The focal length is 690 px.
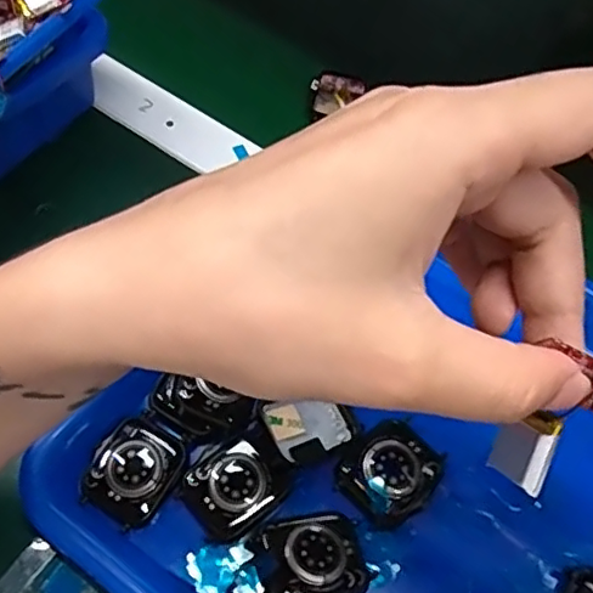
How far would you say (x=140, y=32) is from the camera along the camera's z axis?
1.693 metres

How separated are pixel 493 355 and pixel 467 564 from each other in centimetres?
18.8

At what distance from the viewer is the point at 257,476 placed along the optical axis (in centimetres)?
30.0

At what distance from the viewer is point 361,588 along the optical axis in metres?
0.282

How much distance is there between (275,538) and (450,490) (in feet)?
0.278

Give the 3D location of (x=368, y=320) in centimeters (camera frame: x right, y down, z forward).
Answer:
(1.4, 0.5, 13.8)

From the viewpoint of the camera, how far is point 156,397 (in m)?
0.318

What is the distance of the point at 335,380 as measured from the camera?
14.0 cm

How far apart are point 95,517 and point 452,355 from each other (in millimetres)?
209

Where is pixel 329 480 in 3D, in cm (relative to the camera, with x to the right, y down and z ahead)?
(1.5, 8.2, 31.0)

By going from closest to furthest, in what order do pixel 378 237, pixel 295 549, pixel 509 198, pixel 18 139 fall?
pixel 378 237 < pixel 509 198 < pixel 295 549 < pixel 18 139

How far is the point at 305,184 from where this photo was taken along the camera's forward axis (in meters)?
0.136

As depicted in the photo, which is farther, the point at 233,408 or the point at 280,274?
the point at 233,408

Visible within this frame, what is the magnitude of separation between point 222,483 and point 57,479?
0.236 feet

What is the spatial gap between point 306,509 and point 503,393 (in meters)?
0.173

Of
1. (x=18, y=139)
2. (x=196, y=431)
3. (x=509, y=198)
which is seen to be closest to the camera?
(x=509, y=198)

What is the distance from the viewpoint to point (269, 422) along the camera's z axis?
31.6 centimetres

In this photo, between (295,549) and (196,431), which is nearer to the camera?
(295,549)

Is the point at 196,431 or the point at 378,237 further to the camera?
the point at 196,431

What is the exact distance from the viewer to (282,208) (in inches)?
5.35

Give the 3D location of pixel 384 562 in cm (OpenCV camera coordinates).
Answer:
(3.7, 11.4, 30.1)

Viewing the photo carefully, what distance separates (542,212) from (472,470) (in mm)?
187

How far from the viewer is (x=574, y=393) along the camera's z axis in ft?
0.548
